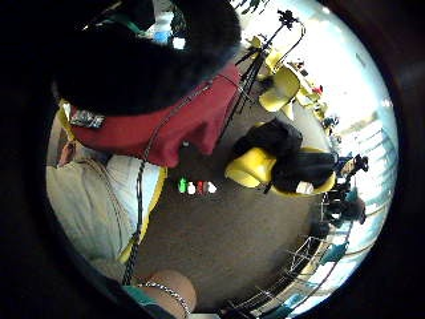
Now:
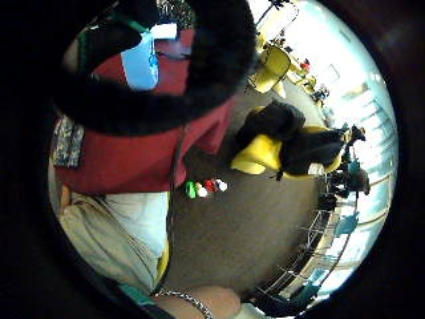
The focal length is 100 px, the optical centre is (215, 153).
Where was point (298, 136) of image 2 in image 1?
[291, 153]
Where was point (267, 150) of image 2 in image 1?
[259, 163]
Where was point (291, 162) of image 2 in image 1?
[281, 178]
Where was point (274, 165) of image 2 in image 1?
[263, 177]
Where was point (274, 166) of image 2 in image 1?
[263, 179]
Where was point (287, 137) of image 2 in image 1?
[280, 153]
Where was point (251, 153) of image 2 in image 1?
[243, 163]
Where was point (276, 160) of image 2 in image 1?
[268, 173]
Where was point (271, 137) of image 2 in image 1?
[266, 151]
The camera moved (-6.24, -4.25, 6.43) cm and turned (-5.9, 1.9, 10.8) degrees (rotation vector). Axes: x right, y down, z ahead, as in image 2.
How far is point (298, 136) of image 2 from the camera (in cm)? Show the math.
Same point in image 1: (291, 153)
Lens distortion: too large to triangulate
Estimated depth: about 54.6 cm
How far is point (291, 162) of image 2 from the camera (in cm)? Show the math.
Same point in image 1: (281, 178)
Lens distortion: too large to triangulate
Estimated depth: about 55.4 cm
